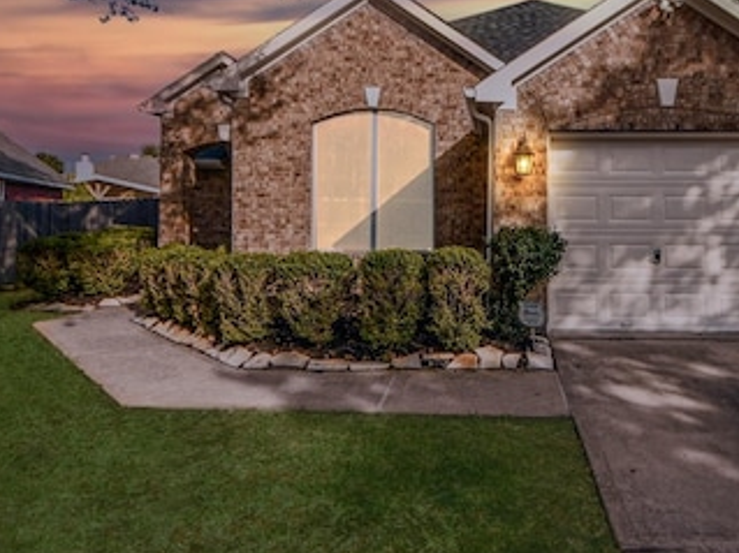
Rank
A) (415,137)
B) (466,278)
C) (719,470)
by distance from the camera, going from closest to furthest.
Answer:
(719,470)
(466,278)
(415,137)

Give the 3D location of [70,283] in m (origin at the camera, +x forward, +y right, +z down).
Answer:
(13.26, -5.01, 0.05)

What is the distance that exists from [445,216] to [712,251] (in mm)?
4526

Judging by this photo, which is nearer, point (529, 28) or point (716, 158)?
point (716, 158)

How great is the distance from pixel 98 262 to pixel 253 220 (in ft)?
9.48

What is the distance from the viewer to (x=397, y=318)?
8004 mm

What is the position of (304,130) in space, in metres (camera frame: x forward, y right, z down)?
(12.31, -1.05, -2.56)

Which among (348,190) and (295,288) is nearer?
(295,288)

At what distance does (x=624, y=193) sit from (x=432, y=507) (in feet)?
19.8

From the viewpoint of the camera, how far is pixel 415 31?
38.9 feet

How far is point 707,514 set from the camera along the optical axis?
4.29 metres

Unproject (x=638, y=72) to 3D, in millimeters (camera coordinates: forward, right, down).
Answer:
(8746, 3616, -2755)

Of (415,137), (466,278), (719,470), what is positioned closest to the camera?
(719,470)

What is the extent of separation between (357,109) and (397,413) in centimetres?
702

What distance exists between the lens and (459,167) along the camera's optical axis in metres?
11.8

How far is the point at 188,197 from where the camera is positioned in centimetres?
1569

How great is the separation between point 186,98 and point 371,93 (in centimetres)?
543

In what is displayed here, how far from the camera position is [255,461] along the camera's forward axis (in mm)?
5533

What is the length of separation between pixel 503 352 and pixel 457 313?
713 millimetres

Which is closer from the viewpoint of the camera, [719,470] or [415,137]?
[719,470]

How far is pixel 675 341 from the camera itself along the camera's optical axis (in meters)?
8.73

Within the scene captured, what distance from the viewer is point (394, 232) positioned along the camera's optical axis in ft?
39.5

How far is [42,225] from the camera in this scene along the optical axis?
17521 mm
